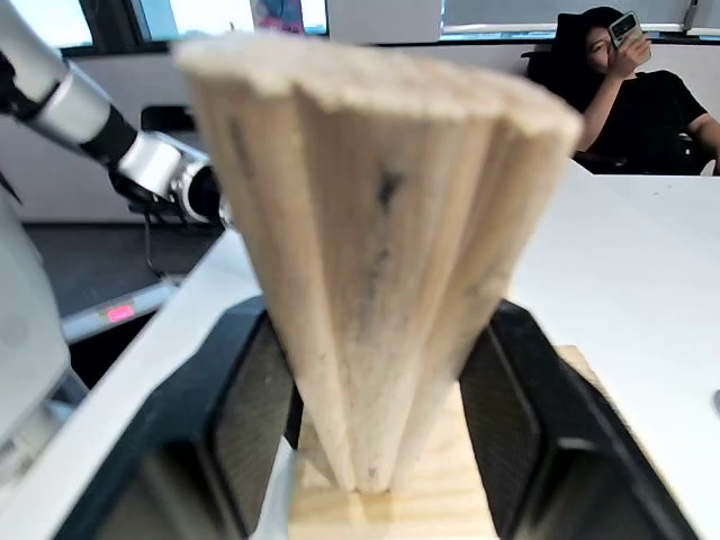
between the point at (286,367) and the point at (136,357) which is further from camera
The point at (136,357).
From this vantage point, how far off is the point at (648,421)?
27.0 cm.
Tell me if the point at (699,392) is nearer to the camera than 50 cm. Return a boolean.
True
